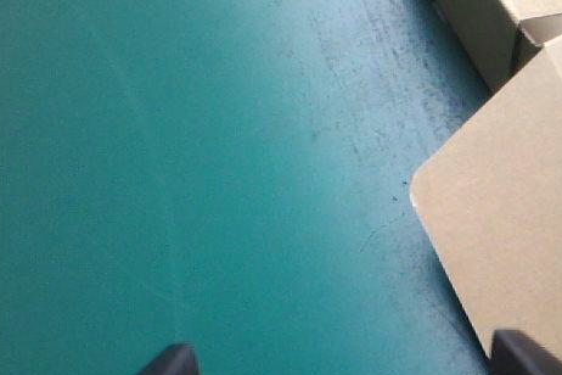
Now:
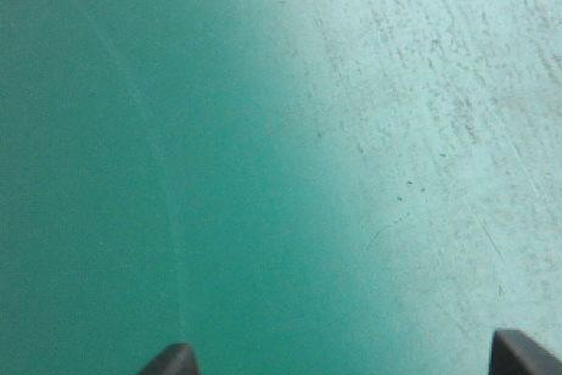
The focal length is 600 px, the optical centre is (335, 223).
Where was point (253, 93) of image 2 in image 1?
[248, 93]
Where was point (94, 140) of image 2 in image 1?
[90, 140]
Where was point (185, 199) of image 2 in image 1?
[181, 199]
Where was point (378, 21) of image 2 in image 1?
[373, 21]
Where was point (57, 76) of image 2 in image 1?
[53, 76]
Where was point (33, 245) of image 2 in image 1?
[29, 245]
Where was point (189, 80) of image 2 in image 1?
[184, 80]
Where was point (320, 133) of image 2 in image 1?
[315, 133]
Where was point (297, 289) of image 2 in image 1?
[292, 289]
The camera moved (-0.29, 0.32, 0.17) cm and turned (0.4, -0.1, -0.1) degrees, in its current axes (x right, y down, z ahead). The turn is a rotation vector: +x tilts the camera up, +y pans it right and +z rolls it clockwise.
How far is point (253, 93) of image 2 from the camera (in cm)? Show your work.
Same point in image 1: (248, 93)
Lens distortion: small
With the camera's turn undone = (248, 93) rotated by (-0.4, 0.1, 0.1) degrees = (249, 97)
Disparity in x = 249 − 253 = -4 px, too small to triangulate
Estimated depth ≈ 46.3 cm
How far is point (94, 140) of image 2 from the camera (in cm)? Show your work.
Same point in image 1: (90, 140)
Lens distortion: small
With the camera's turn undone = (90, 140) rotated by (-0.4, 0.1, 0.1) degrees = (92, 144)
Disparity in y = 144 − 140 = 4 px, too small to triangulate
Estimated depth ≈ 48.6 cm
